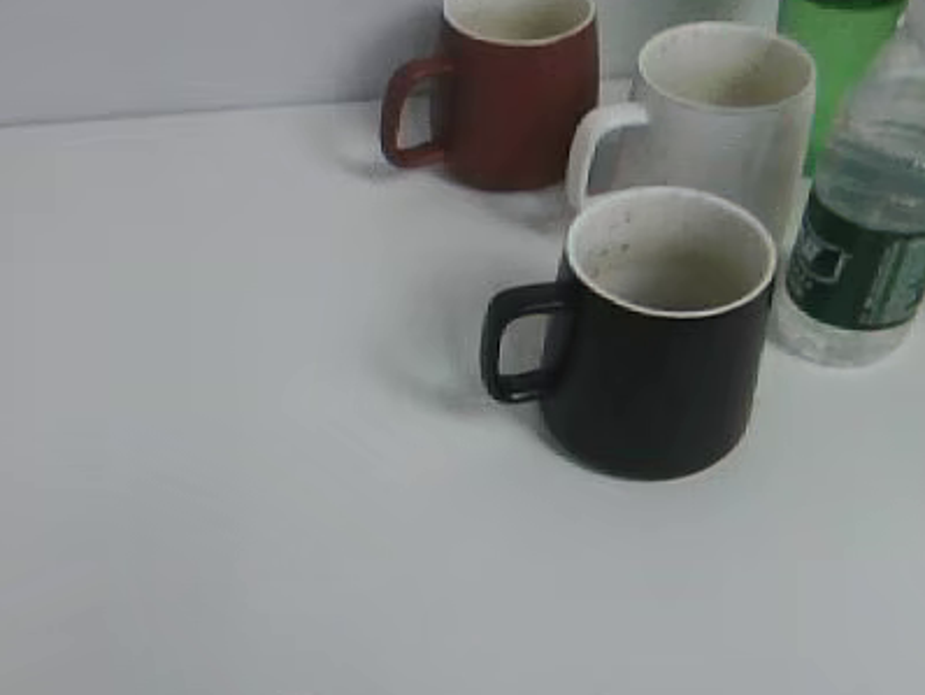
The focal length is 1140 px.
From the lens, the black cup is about 16.6 in away.
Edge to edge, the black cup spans 4.2 in.
